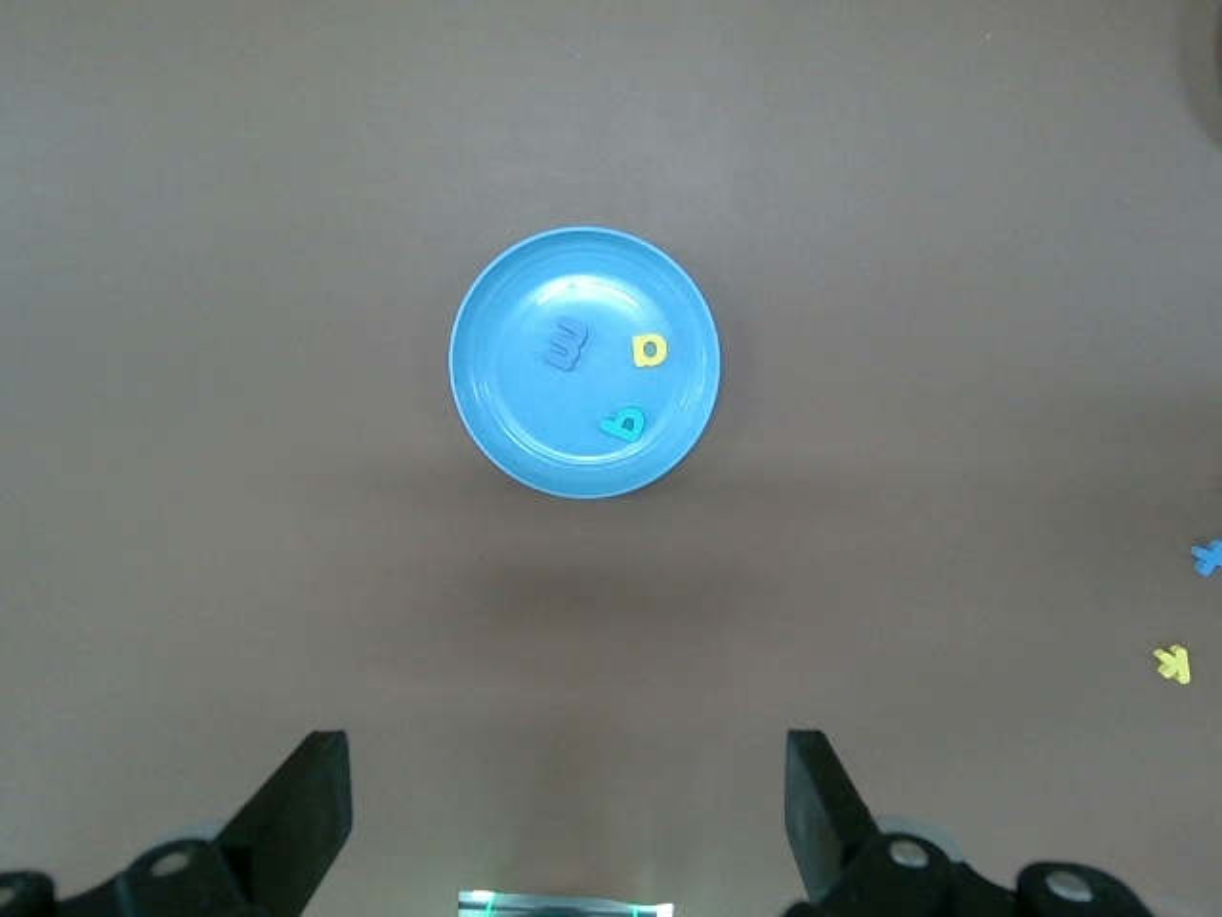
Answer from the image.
### Confirm or deny: the blue plate is wider than 34 centimeters.
no

### What's the camera's distance to the blue plate (cm)? Tell me briefly.
The blue plate lies at roughly 55.5 centimeters from the camera.

